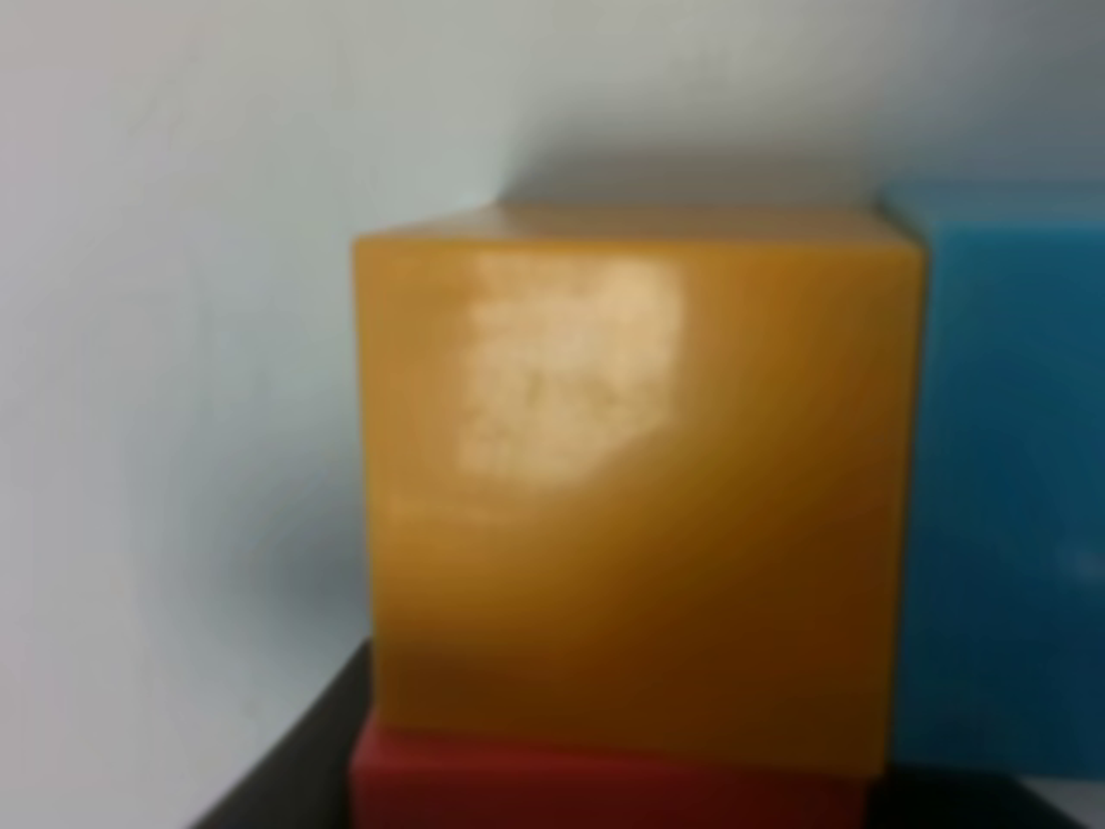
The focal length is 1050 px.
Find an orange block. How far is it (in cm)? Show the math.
Location: (639, 413)
Edges: (367, 454), (902, 497)
Apparent span = √((902 − 367)² + (497 − 454)²) = 537 px
Actual span ≈ 4.0 cm
Distance from the camera = focal length × actual span / apparent span = 1050 × 4.0 / 537 = 7.8 cm
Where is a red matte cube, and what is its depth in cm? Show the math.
Location: (420, 781)
Edges: (351, 773), (803, 773)
Apparent span = 803 − 351 = 452 px
Actual span ≈ 3.6 cm
Distance from the camera = focal length × actual span / apparent span = 1050 × 3.6 / 452 = 8.4 cm
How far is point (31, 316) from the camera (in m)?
0.132
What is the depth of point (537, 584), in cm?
8.2
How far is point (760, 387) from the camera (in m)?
0.075
